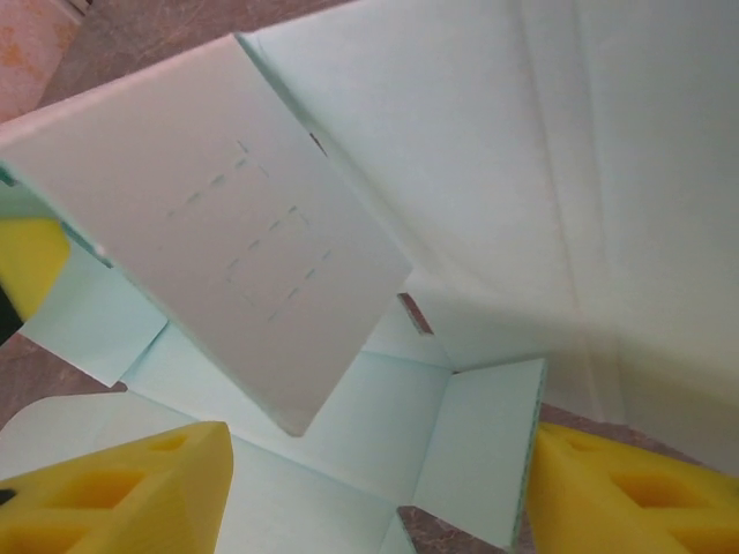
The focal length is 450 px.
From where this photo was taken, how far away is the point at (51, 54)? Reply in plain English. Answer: Looks like 59.3 centimeters.
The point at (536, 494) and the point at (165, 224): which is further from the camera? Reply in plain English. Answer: That would be the point at (536, 494).
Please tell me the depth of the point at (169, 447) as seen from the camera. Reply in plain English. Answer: Roughly 7.9 centimeters.
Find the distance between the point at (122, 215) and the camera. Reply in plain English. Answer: That's 6.1 centimeters.
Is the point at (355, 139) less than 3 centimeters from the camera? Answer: no
